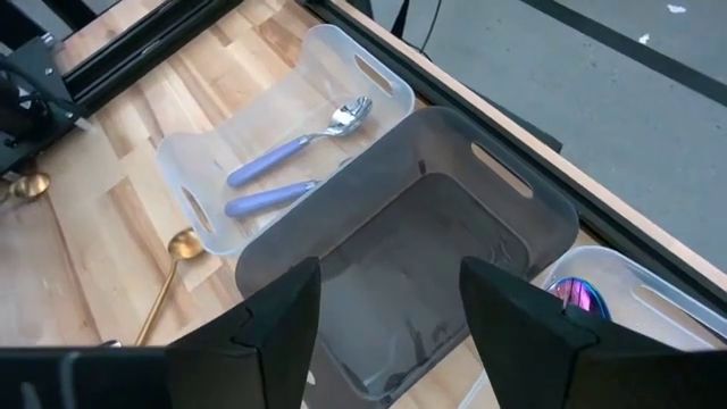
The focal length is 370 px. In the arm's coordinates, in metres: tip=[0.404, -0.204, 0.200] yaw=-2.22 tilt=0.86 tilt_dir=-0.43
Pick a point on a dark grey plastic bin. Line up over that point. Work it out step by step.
Dark grey plastic bin: pixel (435, 200)
Where the gripper would land: (438, 344)
Gap right in the picture: about 0.008 m
Gap up in the picture: about 0.119 m
Picture right, in the arm's axes = (cos(yaw), sin(yaw)) = (cos(-2.22), sin(-2.22)) = (-0.605, -0.797)
Picture up, in the arm's axes = (-sin(yaw), cos(yaw)) = (0.797, -0.605)
Move = gap right * picture right + gap up * picture up = 0.008 * (-0.605, -0.797) + 0.119 * (0.797, -0.605) = (0.090, -0.078) m
Goal = tip + move = (0.404, -0.204) + (0.090, -0.078) = (0.494, -0.282) m
Distance to move = sqrt(0.090^2 + (-0.078)^2) = 0.119 m
Lined up to begin with (within 0.02 m)? 0.119 >= 0.02, so no
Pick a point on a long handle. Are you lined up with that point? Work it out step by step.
Long handle: pixel (248, 170)
Where the gripper would land: (438, 344)
Gap right in the picture: about -0.174 m
Gap up in the picture: about 0.168 m
Picture right, in the arm's axes = (cos(yaw), sin(yaw)) = (cos(-2.22), sin(-2.22)) = (-0.605, -0.797)
Picture up, in the arm's axes = (-sin(yaw), cos(yaw)) = (0.797, -0.605)
Move = gap right * picture right + gap up * picture up = -0.174 * (-0.605, -0.797) + 0.168 * (0.797, -0.605) = (0.239, 0.037) m
Goal = tip + move = (0.404, -0.204) + (0.239, 0.037) = (0.643, -0.167) m
Distance to move = sqrt(0.239^2 + 0.037^2) = 0.242 m
Lined up (within 0.02 m)? 0.242 >= 0.02, so no
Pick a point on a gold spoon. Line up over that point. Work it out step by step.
Gold spoon: pixel (185, 249)
Where the gripper would land: (438, 344)
Gap right in the picture: about -0.235 m
Gap up in the picture: about 0.091 m
Picture right, in the arm's axes = (cos(yaw), sin(yaw)) = (cos(-2.22), sin(-2.22)) = (-0.605, -0.797)
Picture up, in the arm's axes = (-sin(yaw), cos(yaw)) = (0.797, -0.605)
Move = gap right * picture right + gap up * picture up = -0.235 * (-0.605, -0.797) + 0.091 * (0.797, -0.605) = (0.215, 0.132) m
Goal = tip + move = (0.404, -0.204) + (0.215, 0.132) = (0.619, -0.072) m
Distance to move = sqrt(0.215^2 + 0.132^2) = 0.252 m
Lined up to begin with (within 0.02 m)? 0.252 >= 0.02, so no
